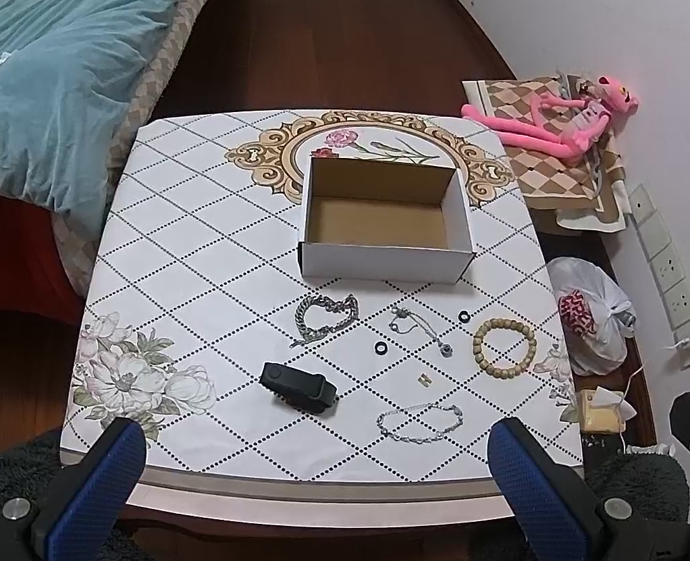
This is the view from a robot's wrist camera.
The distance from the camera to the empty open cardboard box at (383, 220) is 50.3 cm.
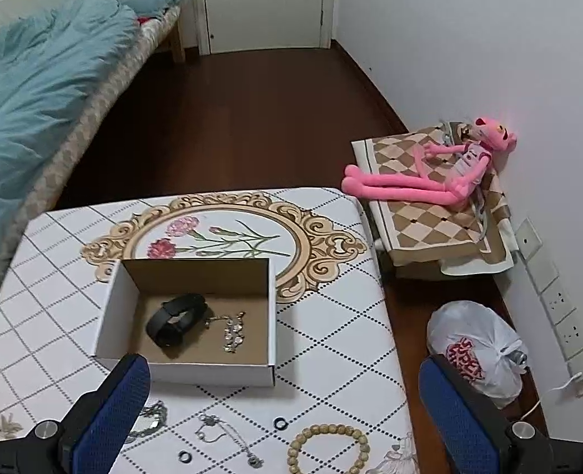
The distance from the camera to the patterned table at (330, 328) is 38.2 cm.
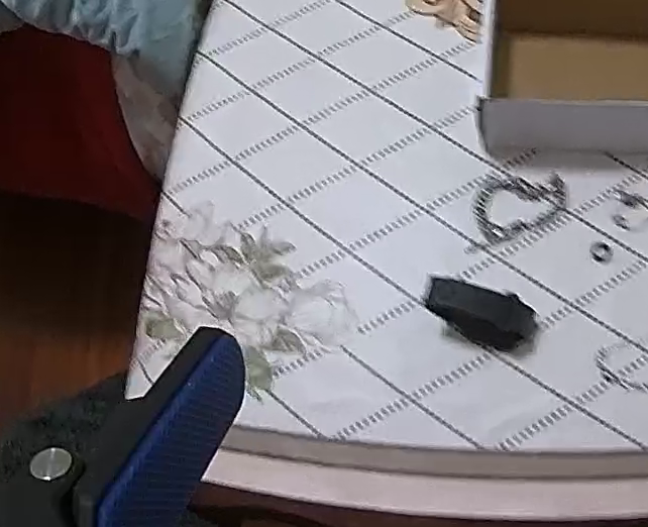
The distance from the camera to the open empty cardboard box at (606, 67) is 43.9 cm.
